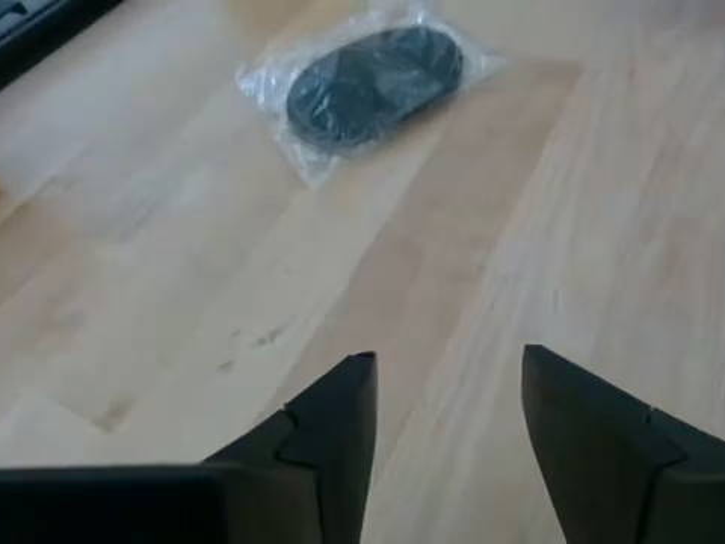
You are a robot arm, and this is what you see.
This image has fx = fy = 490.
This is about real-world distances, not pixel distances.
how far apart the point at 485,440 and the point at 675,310 Roughly 78 mm in a straight line.
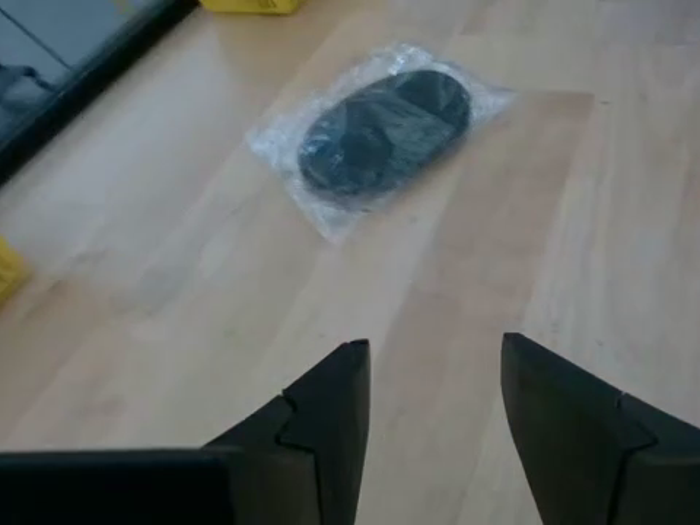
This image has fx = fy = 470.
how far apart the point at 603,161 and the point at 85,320 Roughly 250 mm in a straight line.
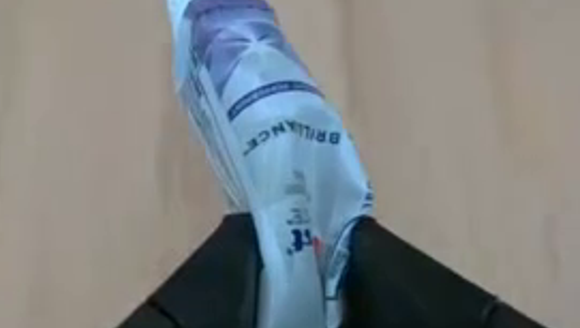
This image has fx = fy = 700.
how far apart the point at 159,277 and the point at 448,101 Roughly 122 mm in a straight line.
